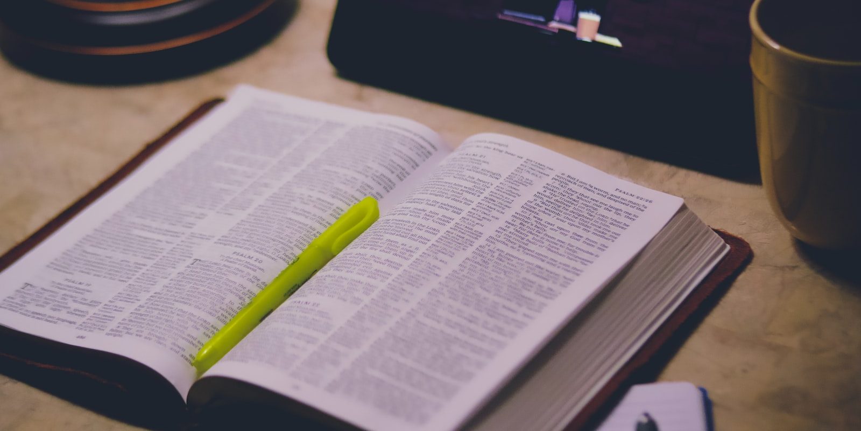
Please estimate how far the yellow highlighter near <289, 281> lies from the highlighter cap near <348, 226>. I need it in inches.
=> approx. 1.8 inches
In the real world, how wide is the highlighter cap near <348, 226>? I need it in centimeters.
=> approx. 1.4 centimeters
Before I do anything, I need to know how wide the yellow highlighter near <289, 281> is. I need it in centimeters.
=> approx. 1.1 centimeters
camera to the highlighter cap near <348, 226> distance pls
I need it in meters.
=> approx. 0.496 meters
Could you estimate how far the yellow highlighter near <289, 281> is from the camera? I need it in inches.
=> approx. 18.6 inches
